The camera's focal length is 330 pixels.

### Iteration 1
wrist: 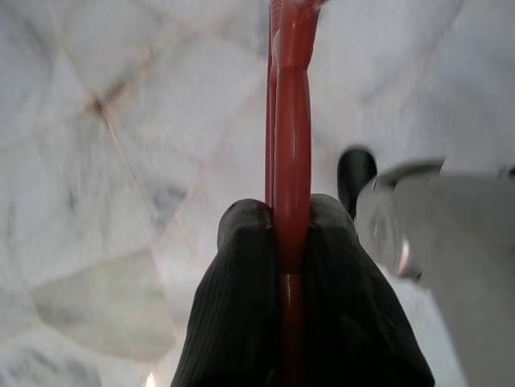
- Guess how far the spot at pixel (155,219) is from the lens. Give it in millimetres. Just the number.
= 679
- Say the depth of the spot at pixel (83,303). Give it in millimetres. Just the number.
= 732
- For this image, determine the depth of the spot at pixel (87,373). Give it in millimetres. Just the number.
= 748
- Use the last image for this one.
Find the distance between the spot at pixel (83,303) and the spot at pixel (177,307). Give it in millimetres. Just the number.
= 227
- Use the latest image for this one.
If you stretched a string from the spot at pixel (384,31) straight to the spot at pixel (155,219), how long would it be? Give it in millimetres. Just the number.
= 570

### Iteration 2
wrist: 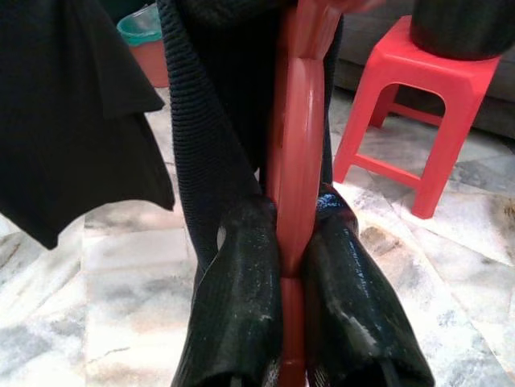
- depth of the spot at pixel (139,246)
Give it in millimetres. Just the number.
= 969

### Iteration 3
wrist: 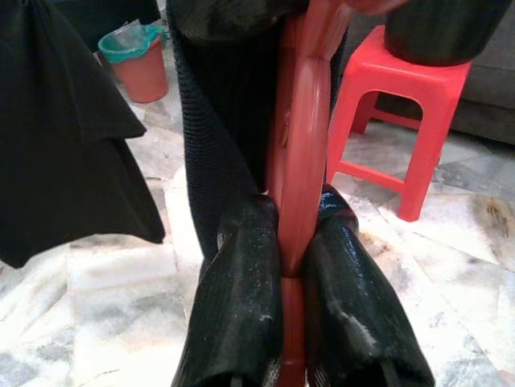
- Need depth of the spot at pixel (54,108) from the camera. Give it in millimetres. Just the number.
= 530
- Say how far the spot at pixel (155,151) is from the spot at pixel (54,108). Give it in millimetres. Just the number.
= 762

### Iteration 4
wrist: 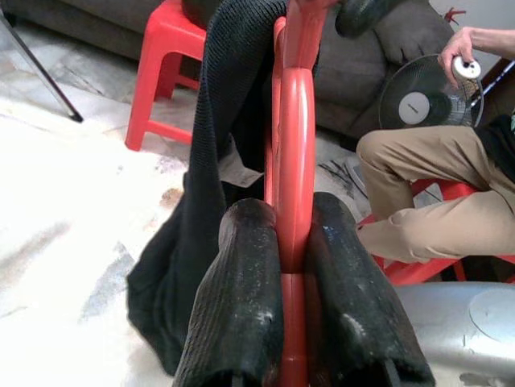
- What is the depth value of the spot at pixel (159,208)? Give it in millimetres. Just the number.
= 1003
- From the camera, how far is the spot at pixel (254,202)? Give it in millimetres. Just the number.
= 83
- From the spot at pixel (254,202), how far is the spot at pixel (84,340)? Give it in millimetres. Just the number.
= 825
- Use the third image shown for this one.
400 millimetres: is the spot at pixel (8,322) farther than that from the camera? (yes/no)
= yes

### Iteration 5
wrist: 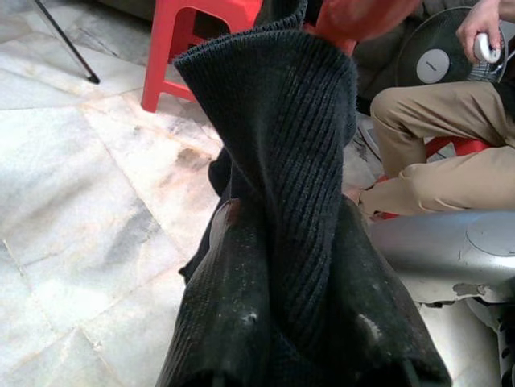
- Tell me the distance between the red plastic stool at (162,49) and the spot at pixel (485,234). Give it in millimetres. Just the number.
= 954
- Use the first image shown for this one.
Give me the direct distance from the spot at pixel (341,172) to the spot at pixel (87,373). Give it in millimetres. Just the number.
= 731
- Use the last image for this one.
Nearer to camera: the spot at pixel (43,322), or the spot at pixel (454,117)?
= spot at pixel (43,322)
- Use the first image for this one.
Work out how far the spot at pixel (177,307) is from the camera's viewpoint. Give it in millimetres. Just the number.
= 697
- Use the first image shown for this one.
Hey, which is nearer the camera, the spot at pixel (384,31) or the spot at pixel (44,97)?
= spot at pixel (384,31)
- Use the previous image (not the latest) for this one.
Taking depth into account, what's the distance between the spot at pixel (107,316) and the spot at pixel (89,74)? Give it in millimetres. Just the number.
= 965
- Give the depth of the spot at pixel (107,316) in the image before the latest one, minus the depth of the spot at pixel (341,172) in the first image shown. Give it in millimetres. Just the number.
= 167
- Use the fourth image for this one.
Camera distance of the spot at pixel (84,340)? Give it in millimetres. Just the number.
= 726
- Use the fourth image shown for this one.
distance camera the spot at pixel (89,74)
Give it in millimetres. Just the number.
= 1274
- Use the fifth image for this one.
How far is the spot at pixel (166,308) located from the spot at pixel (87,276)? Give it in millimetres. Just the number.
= 206
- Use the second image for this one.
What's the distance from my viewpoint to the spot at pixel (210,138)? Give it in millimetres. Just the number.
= 91
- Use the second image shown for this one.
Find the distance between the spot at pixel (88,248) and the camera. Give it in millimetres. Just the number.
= 975
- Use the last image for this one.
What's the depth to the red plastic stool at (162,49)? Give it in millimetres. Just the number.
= 960
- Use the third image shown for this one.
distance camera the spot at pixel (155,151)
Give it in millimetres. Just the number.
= 1287
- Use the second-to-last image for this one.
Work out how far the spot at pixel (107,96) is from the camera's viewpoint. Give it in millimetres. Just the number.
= 1229
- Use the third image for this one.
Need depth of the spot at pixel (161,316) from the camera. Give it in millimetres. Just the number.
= 848
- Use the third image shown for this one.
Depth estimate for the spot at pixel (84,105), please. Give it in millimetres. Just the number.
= 531
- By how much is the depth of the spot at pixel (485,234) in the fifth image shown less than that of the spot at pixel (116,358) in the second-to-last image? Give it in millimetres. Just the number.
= 435
